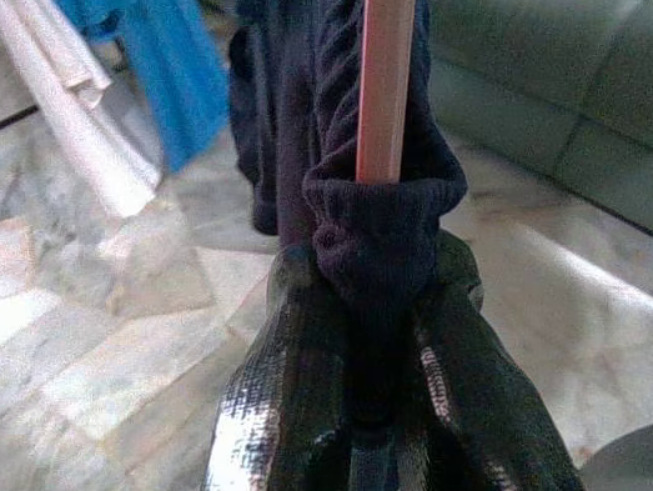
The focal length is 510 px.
Operator: Which one is more in the foreground, the point at (641, 404) or the point at (156, 254)?
Robot: the point at (641, 404)
Operator: Estimate the camera's range to the point at (641, 355). [centimeters] A rough figure will do.
Robot: about 90 cm
Operator: If I'm looking through this camera, how far away is the point at (617, 225) in centimeters? A rough figure will do.
Robot: about 108 cm
Operator: Compute the depth of the point at (127, 475) in camera coordinates. [centimeters] A rough figure will do.
Robot: about 78 cm
Operator: I'm trying to figure out if the point at (648, 352) or the point at (61, 489) is closer to the camera. Which?
Robot: the point at (61, 489)
